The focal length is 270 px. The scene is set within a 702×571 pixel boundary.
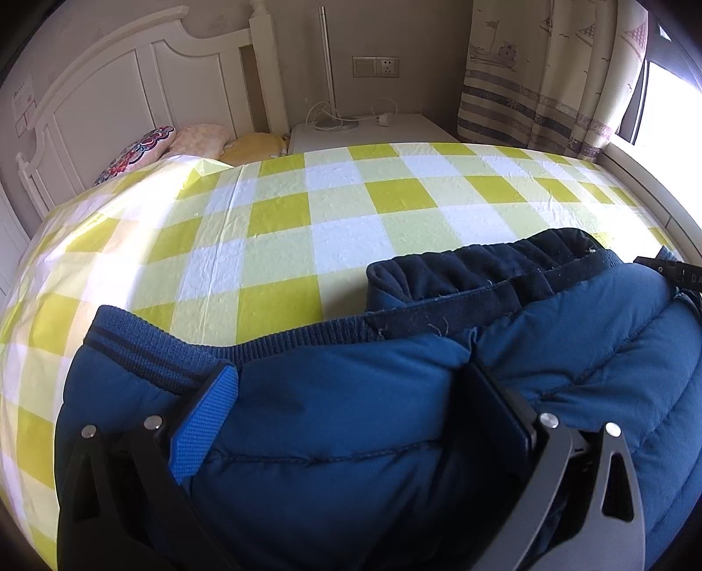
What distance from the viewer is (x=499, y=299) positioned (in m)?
0.128

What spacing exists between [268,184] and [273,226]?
0.263 feet

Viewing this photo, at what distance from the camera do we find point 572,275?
13.3 centimetres

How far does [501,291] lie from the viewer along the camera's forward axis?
0.426 feet

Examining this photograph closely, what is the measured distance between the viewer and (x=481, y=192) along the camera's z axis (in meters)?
0.240

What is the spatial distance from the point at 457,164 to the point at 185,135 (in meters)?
0.894

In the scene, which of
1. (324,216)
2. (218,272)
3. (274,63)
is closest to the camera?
(218,272)

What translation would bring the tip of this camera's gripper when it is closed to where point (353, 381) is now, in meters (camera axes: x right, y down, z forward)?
(0.002, 0.001, -0.027)

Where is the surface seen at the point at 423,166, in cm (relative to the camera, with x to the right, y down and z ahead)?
(8.4, -13.9, 27.3)

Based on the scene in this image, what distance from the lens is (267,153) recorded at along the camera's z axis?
28.59 inches

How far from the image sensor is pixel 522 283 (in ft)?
0.432

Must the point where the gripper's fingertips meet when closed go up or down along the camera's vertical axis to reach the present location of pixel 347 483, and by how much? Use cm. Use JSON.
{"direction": "down", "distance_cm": 3.7}

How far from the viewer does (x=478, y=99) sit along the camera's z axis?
62.3cm

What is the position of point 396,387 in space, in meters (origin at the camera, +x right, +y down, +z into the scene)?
(0.019, 0.038, 0.103)

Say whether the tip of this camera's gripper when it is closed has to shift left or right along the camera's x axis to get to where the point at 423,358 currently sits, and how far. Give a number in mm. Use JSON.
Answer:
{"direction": "right", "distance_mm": 31}

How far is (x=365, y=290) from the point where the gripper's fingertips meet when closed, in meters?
0.054

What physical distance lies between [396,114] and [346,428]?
109.8cm

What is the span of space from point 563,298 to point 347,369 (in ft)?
0.424

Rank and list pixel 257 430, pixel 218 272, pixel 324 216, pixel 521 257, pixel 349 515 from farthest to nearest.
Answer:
pixel 324 216
pixel 218 272
pixel 521 257
pixel 257 430
pixel 349 515

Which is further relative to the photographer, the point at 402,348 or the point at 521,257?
the point at 521,257

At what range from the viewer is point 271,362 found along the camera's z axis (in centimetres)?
11.6

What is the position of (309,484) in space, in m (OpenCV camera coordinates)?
(-0.015, 0.073, 0.083)

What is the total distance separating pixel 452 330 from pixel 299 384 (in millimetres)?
73

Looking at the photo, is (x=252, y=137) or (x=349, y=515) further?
(x=252, y=137)

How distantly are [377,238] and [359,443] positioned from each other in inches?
5.77

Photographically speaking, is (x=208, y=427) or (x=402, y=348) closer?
(x=208, y=427)

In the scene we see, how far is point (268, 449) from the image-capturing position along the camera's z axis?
9.2cm
